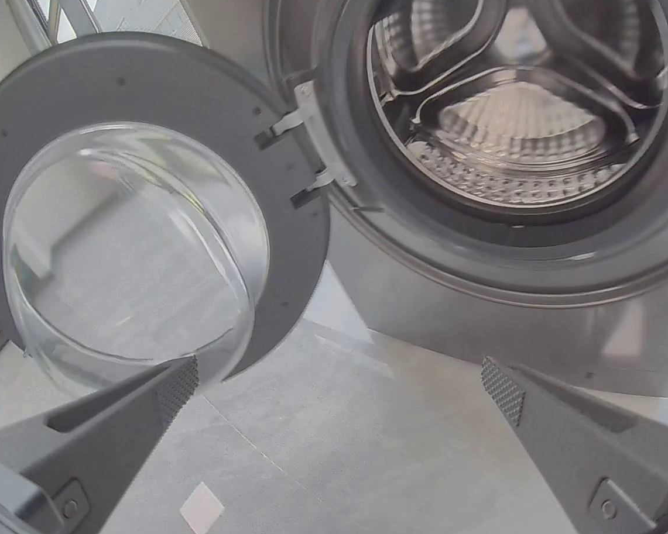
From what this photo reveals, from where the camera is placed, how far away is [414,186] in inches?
13.08

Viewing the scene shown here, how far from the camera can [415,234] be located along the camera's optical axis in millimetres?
343

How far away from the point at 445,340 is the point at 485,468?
216mm

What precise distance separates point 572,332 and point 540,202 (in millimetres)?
163

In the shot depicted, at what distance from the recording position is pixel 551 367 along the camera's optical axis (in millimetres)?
388

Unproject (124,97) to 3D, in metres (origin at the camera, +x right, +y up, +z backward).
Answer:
(-0.178, 0.134, -0.198)

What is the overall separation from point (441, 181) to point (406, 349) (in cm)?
37.1

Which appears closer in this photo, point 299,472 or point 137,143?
point 137,143

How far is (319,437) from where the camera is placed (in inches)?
21.73

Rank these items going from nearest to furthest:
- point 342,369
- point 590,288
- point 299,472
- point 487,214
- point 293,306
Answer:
point 590,288, point 487,214, point 293,306, point 299,472, point 342,369

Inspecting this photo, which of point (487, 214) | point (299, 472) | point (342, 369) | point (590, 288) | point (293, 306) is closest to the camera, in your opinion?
point (590, 288)

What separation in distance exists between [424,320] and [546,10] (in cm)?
48.9

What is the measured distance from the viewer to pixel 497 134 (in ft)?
1.39

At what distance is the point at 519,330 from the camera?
0.36 meters

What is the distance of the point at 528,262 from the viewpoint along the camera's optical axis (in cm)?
28.0

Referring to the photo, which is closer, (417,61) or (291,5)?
(291,5)

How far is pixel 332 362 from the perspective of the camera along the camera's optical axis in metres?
0.65

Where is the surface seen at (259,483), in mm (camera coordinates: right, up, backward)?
(-138, -417, -525)

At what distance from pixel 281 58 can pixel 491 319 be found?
1.290 feet

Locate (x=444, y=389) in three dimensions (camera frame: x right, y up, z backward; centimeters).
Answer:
(19.4, -22.3, -52.1)

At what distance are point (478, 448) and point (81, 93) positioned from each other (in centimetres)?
66.1

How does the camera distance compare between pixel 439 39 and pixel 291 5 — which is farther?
pixel 439 39

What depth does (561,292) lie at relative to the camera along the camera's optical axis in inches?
11.18
